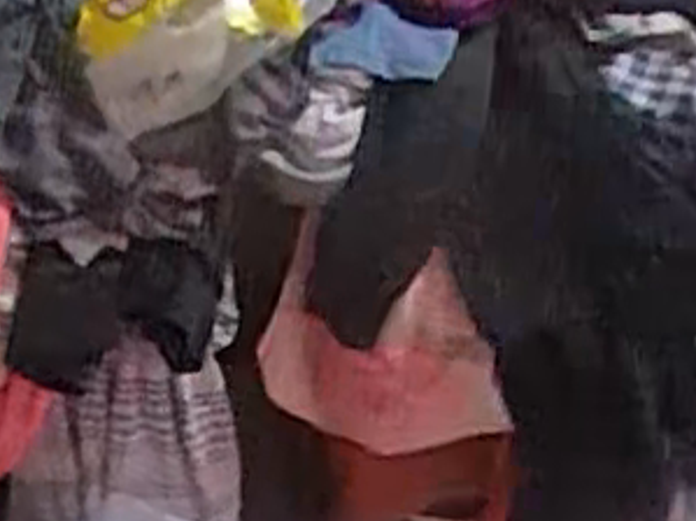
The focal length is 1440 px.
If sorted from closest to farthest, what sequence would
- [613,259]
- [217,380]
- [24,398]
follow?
[24,398]
[217,380]
[613,259]

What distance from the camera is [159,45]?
100.2cm

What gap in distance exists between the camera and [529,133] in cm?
113.6

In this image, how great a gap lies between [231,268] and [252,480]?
23.2cm

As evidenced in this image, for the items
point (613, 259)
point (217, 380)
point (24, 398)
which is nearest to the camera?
point (24, 398)

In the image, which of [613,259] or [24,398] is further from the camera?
[613,259]

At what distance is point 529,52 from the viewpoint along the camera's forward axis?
1130mm

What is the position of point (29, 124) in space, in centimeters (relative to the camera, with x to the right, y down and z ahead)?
(-22.5, -9.6, 100.0)

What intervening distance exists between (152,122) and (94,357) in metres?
0.176

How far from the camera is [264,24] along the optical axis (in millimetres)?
1020

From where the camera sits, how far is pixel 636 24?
3.877ft

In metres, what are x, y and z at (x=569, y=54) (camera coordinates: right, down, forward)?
(0.174, -0.162, 1.143)

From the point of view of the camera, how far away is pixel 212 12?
1.006 m

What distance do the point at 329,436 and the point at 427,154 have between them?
246mm

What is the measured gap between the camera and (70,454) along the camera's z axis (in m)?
1.080

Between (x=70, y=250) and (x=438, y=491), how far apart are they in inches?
15.14

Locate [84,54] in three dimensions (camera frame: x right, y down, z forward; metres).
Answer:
(-0.189, -0.148, 1.021)

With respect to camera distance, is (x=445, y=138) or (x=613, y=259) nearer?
(x=445, y=138)

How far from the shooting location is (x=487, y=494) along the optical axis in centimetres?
118.5

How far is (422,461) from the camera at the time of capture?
1.169 metres

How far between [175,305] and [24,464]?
17.0 cm

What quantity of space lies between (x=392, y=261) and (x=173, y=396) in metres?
0.199

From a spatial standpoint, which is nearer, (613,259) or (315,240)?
(315,240)
